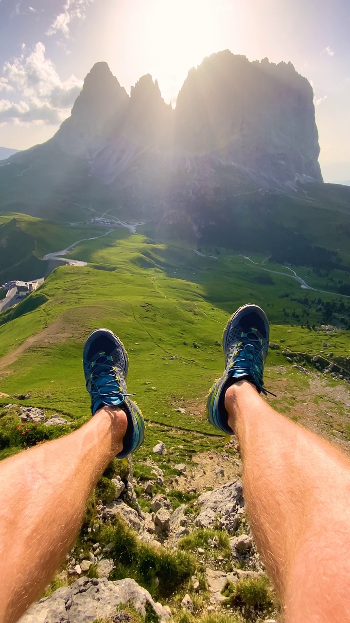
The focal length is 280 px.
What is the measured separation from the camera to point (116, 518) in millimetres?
6996

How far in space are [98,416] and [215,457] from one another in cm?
1271

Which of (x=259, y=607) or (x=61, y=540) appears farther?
(x=259, y=607)

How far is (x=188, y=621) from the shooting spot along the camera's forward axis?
4754 mm

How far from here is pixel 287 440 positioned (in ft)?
14.2

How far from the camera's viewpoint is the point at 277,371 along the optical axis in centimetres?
5475

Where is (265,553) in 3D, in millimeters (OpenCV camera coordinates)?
(1026, 2747, 3215)

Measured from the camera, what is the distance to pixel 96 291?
7831cm

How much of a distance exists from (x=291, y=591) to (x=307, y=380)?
2222 inches

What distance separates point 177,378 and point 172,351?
16.1 meters

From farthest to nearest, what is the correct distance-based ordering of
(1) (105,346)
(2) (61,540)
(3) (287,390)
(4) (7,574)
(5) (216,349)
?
(5) (216,349), (3) (287,390), (1) (105,346), (2) (61,540), (4) (7,574)

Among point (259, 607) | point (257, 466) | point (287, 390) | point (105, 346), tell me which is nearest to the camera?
point (257, 466)

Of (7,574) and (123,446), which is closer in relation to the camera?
(7,574)

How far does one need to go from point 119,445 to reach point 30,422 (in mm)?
10098

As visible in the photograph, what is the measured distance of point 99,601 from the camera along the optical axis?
16.2ft

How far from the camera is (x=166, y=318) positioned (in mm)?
71500

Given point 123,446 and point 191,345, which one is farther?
point 191,345

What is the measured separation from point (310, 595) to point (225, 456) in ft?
53.6

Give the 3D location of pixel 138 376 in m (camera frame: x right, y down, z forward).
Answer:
(-5.21, 9.20, 40.06)

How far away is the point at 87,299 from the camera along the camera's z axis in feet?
232

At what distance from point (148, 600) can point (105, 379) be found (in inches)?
193

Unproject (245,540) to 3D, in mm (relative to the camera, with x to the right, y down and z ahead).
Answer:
(1734, 5596, 6926)

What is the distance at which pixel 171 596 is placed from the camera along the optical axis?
18.5 feet
